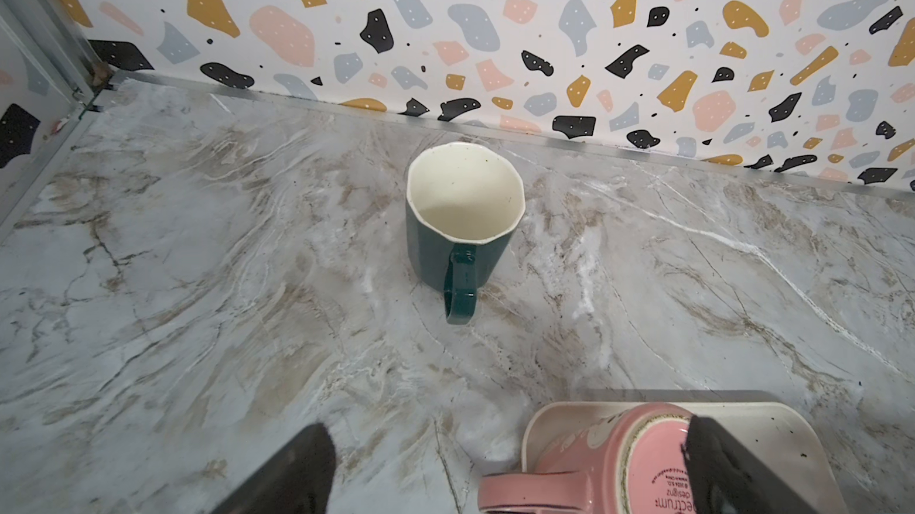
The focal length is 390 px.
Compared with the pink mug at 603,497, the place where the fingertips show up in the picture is higher.
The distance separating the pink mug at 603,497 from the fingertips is 128 millimeters.
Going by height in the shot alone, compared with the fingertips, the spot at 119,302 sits higher.
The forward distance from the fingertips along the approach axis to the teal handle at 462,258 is 162 millimeters.
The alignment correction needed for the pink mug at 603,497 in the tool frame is 45 millimeters to the right and 108 millimeters down.
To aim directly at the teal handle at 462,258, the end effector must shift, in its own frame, down.
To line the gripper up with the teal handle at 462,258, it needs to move 30 millimeters to the left.
